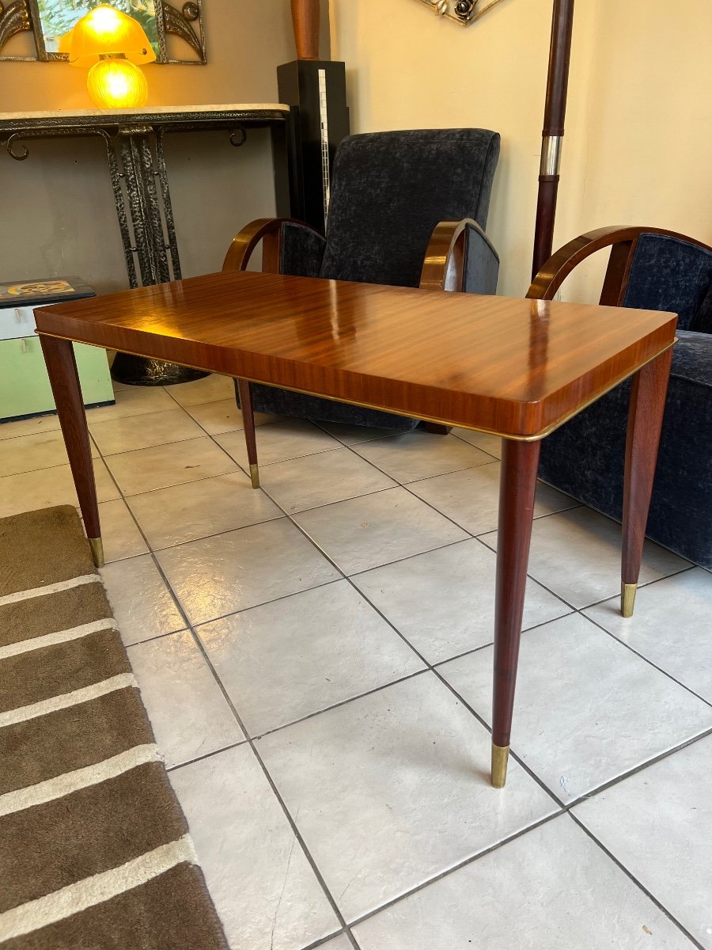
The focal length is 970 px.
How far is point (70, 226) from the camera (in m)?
3.667
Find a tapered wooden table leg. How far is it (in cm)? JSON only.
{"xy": [509, 590], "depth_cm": 149.3}
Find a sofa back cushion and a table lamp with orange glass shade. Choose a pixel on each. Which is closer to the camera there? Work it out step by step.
Sofa back cushion: pixel (403, 199), depth ~ 286.4 cm
Table lamp with orange glass shade: pixel (110, 56), depth ~ 324.8 cm
Comparison: 286.4 < 324.8
Closer to the camera: sofa back cushion
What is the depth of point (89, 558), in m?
2.221
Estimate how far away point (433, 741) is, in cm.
171.8
